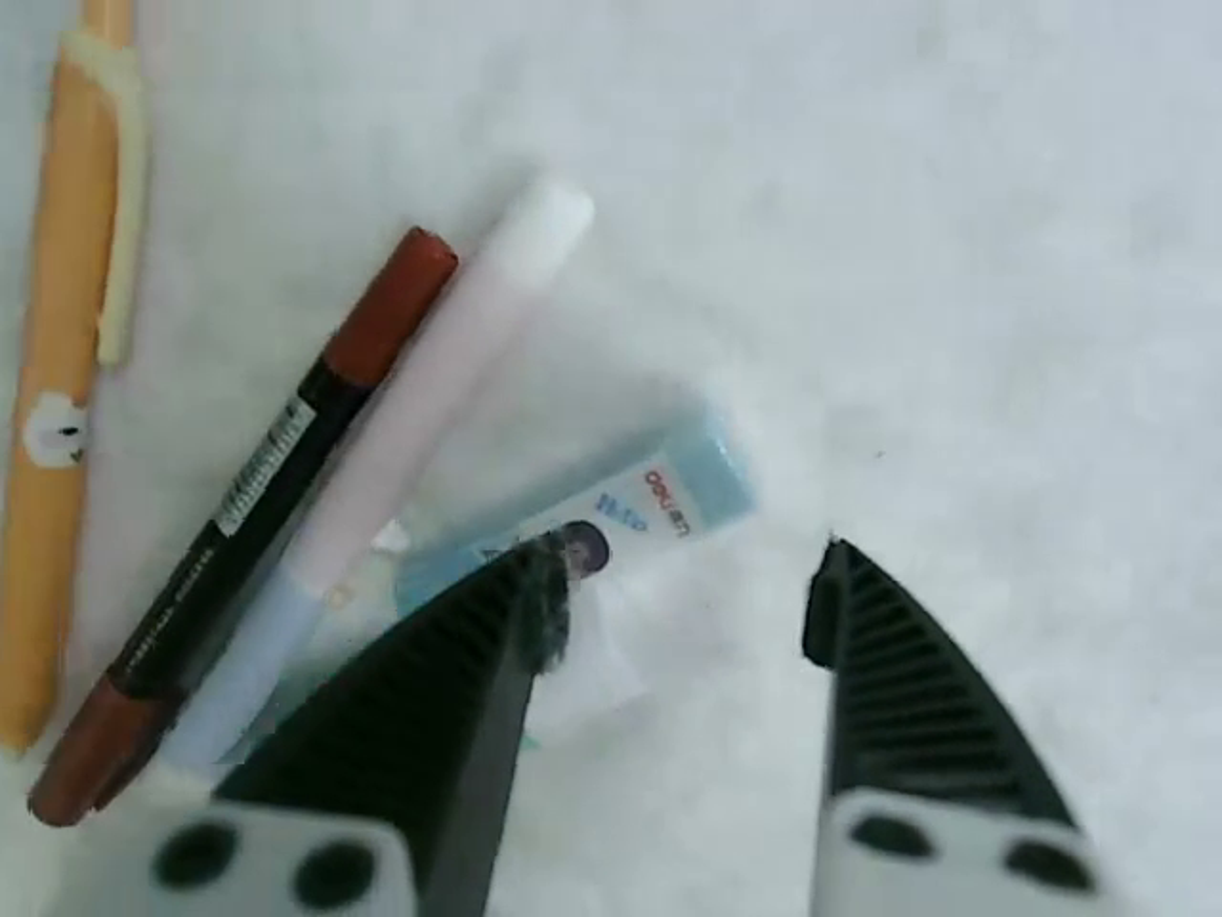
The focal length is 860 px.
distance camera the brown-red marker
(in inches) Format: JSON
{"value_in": 6.4}
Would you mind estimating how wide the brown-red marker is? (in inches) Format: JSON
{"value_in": 0.6}
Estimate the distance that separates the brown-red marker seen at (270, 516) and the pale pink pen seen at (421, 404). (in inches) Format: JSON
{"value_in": 1.4}
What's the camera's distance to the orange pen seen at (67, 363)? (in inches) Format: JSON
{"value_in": 6.2}
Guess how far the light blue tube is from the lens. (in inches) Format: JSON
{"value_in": 6.3}
